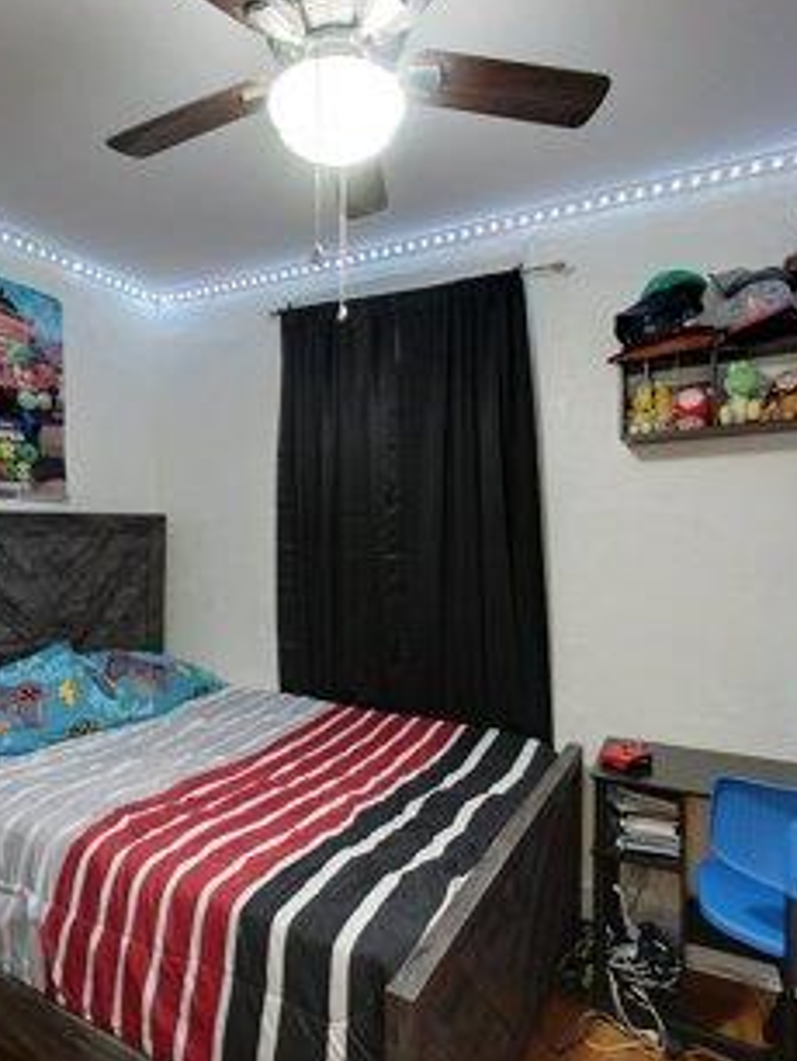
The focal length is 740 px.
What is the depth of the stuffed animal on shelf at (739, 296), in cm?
229.3
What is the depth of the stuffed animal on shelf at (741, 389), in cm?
231.2
